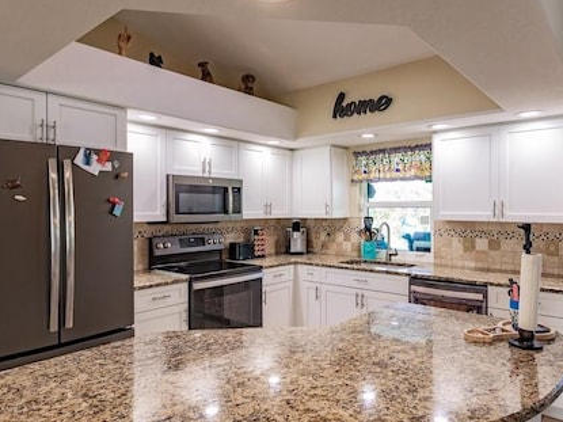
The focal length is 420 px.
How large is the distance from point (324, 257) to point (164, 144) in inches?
78.5

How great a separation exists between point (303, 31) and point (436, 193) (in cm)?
167

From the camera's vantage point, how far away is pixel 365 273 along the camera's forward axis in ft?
11.8

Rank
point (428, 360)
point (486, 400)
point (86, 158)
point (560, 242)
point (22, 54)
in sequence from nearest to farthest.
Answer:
1. point (486, 400)
2. point (428, 360)
3. point (22, 54)
4. point (86, 158)
5. point (560, 242)

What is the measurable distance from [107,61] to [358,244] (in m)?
2.80

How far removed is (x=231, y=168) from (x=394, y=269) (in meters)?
1.70

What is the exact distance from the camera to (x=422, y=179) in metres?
3.88

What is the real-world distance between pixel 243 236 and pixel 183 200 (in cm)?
107

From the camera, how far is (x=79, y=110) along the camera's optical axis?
266 centimetres

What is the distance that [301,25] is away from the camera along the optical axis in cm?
306

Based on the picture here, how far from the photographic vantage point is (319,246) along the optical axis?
4.66 meters

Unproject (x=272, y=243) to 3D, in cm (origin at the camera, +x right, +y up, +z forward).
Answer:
(-9, -36, 462)

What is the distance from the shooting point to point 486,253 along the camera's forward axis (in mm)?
3436

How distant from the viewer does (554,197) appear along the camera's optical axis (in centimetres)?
284

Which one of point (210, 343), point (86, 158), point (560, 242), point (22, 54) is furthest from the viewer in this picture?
point (560, 242)

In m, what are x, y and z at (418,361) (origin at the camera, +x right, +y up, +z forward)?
(0.46, -0.50, 1.35)

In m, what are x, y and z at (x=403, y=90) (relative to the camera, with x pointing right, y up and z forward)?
(0.97, 0.94, 3.25)

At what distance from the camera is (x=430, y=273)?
127 inches

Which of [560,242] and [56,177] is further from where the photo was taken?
[560,242]

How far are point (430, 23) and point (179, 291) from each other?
240cm

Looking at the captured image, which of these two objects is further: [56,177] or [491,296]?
[491,296]

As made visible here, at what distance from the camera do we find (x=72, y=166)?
2367 mm
